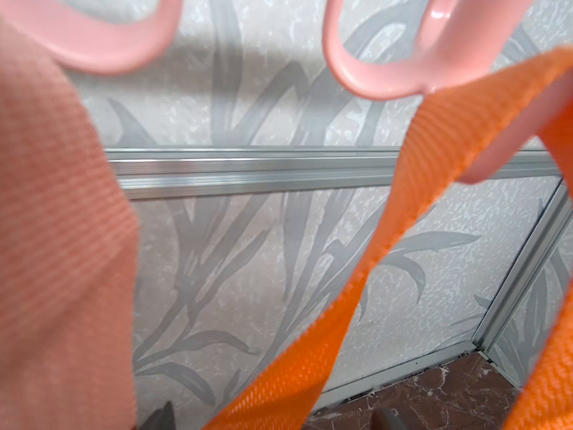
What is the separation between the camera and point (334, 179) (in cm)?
33.2

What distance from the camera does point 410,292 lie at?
56.0 centimetres

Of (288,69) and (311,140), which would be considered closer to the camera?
(288,69)

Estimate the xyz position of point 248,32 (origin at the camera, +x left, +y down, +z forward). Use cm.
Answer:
(3.1, -13.4, 27.2)

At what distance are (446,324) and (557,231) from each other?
0.248 m

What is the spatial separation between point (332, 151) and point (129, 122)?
188 millimetres

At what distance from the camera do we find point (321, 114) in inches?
13.18

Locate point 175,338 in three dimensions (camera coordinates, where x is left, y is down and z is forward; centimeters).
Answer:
(13.0, 13.4, 37.3)

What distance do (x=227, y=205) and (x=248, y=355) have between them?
220mm

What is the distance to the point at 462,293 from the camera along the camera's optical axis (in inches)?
25.28

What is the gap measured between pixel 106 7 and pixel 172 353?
32.4cm

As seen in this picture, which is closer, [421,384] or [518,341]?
[421,384]

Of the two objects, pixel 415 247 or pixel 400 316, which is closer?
pixel 415 247

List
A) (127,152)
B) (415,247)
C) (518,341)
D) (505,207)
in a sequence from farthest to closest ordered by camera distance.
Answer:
1. (518,341)
2. (505,207)
3. (415,247)
4. (127,152)

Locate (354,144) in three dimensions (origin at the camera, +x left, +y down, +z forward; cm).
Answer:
(-7.3, -7.0, 37.1)

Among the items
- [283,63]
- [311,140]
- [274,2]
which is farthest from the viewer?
[311,140]

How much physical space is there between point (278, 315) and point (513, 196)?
426mm

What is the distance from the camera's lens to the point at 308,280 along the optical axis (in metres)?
0.436

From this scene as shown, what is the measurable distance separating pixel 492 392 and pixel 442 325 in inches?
5.19

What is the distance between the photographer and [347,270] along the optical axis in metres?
0.462

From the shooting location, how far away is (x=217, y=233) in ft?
1.113

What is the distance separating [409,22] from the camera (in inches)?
13.20

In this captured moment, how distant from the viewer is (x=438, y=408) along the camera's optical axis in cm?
55.8
